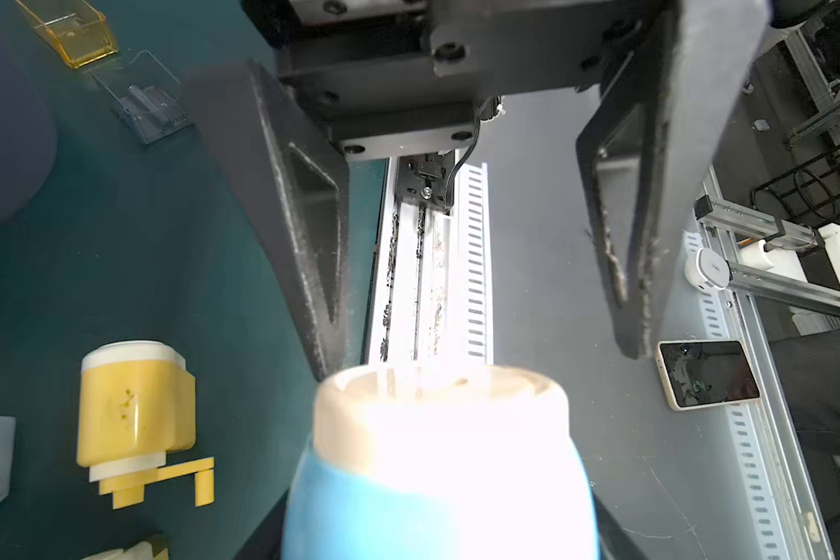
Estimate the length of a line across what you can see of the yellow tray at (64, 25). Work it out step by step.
Real size ≈ 5.3 cm
Edge pixels: (44, 42), (87, 2)
Size in pixels = √((87 − 44)² + (42 − 2)²) = 59 px
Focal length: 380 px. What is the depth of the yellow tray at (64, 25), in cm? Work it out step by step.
Distance from the camera = focal length × real size / size in pixels = 380 × 5.3 / 59 = 34.1 cm
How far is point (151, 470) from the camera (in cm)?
22.0
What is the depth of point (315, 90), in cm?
10.1
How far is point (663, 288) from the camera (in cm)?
9.5
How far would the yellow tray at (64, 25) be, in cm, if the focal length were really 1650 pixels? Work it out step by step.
Distance from the camera = focal length × real size / size in pixels = 1650 × 5.3 / 59 = 148.2 cm
